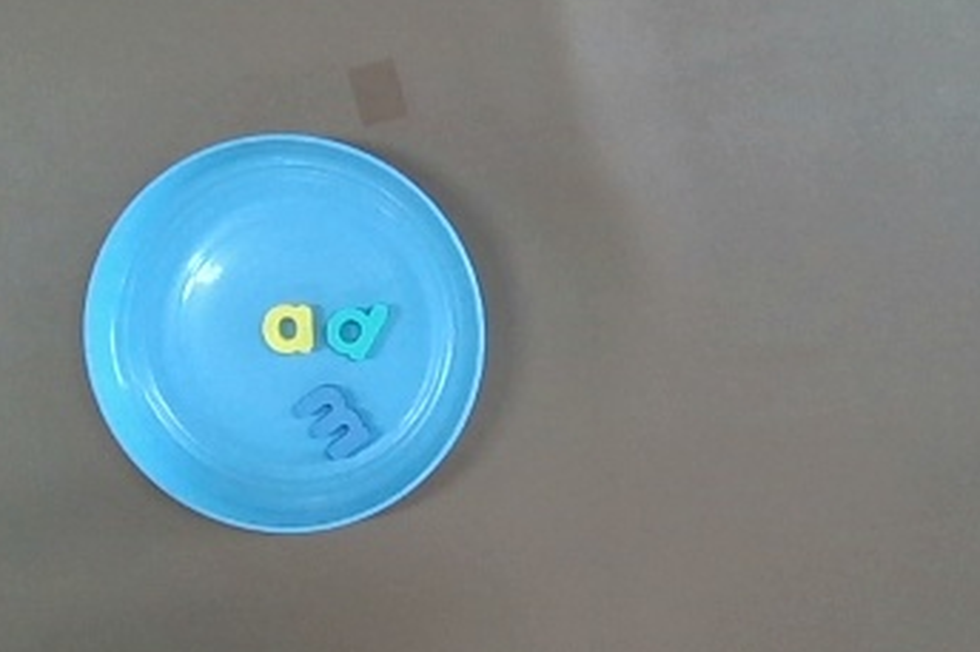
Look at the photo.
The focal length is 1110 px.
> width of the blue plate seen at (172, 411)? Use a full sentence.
The blue plate seen at (172, 411) has a width of 7.8 inches.
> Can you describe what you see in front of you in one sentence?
A round blue plate holding a few small colourful letter shapes sits on a plain brownish surface, with a small brown patch near the plate.
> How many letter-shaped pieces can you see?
I can see three letter-shaped pieces.
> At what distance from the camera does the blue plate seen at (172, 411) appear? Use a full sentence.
The z-distance from the camera to the blue plate seen at (172, 411) is 22.2 inches.
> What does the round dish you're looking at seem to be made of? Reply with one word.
Plastic
